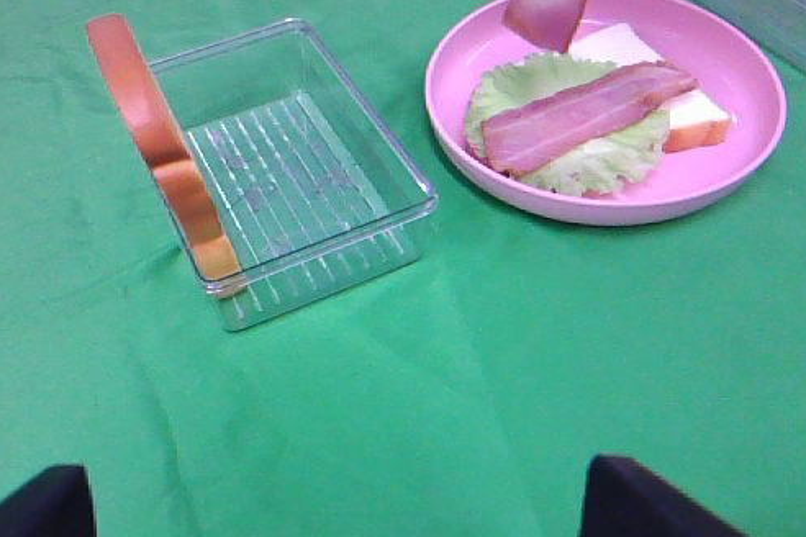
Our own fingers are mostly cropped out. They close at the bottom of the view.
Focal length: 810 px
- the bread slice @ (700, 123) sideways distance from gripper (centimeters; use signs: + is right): 22.2
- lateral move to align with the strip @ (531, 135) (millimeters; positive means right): 118
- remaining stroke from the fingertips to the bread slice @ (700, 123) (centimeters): 38.4
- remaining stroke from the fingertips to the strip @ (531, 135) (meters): 0.366
